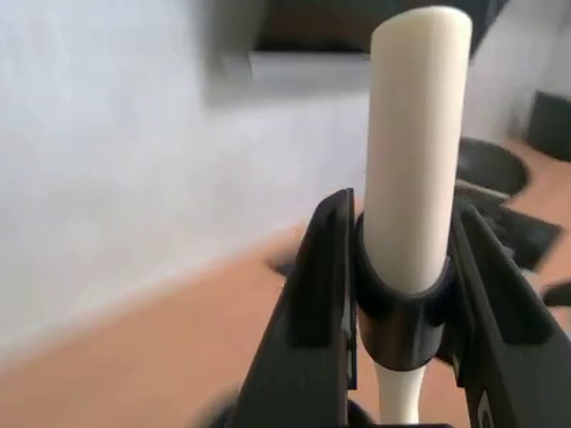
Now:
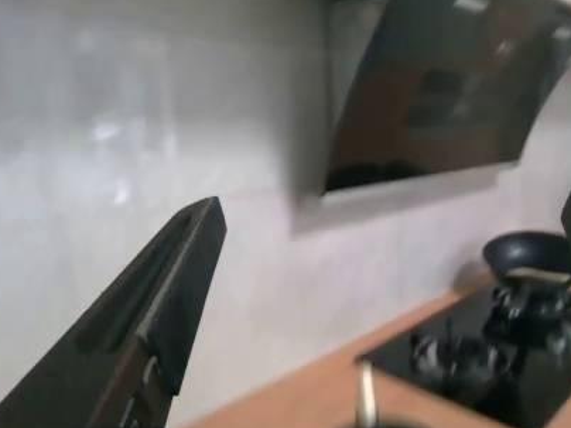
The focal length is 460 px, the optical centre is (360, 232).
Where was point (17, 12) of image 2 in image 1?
out of view
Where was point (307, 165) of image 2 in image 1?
[231, 12]
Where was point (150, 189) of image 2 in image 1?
out of view
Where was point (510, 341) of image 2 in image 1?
hidden
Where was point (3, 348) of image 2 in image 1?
out of view
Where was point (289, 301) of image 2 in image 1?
[193, 193]
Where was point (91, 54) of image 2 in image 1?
out of view
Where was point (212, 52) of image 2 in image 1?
out of view
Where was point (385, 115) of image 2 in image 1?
out of view
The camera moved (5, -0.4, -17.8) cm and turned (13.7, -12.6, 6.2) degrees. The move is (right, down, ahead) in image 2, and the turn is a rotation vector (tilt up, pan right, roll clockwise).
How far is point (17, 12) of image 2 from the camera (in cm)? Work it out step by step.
Same point in image 1: out of view, so can't triangulate
Depth by eye ≈ 55.5 cm
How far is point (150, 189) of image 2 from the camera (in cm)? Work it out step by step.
Same point in image 1: out of view, so can't triangulate
Depth by eye ≈ 70.5 cm
